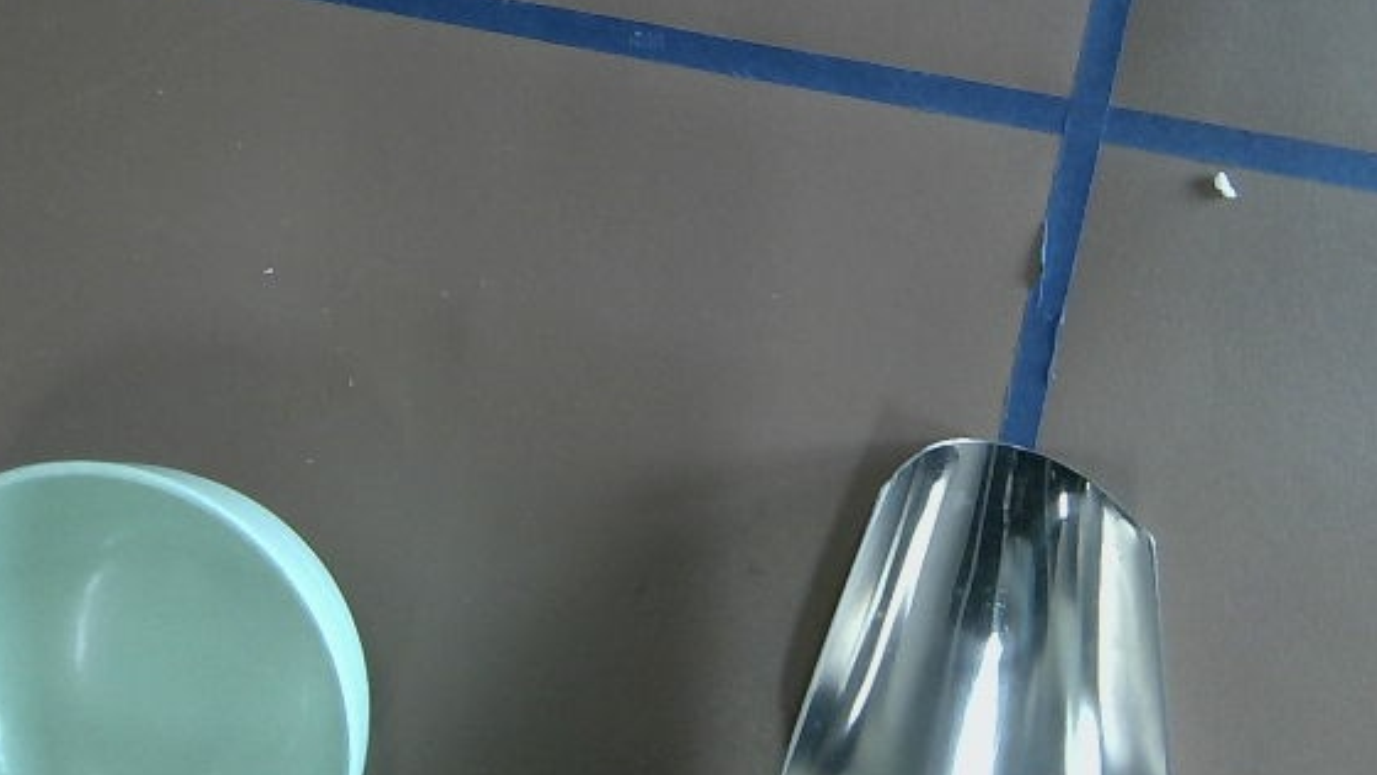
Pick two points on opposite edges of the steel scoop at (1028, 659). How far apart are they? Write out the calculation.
Real size ≈ 8.9 cm
Opposite edges: (820, 659), (1159, 659)
Size in the image = 1159 − 820 = 339 px
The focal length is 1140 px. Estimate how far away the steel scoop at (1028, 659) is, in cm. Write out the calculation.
Distance from the camera = focal length × real size ÷ size in the image = 1140 × 8.9 ÷ 339 = 29.9 cm
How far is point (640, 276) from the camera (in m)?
0.32
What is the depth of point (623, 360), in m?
0.32
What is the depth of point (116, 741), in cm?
32.4
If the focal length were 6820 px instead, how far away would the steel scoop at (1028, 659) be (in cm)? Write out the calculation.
Distance from the camera = focal length × real size ÷ size in the image = 6820 × 8.9 ÷ 339 = 179.1 cm
